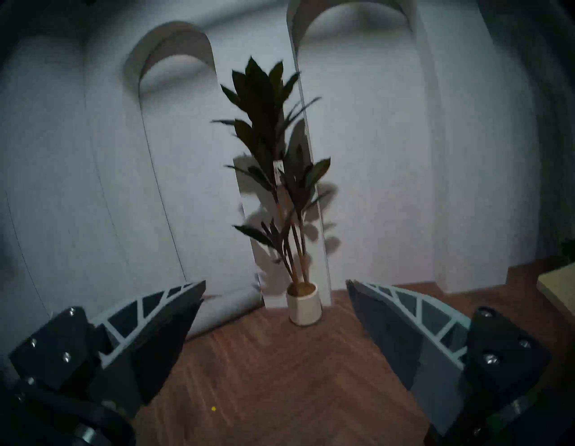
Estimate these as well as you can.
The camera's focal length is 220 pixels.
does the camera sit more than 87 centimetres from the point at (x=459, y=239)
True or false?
true
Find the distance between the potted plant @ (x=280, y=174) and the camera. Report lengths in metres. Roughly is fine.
1.19 metres
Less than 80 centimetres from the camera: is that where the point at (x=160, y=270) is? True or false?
false
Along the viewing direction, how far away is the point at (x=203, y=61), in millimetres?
1418 millimetres
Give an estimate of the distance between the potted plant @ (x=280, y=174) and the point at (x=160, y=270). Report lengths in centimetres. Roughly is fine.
134 centimetres
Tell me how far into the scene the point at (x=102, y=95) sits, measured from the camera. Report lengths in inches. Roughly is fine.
56 inches
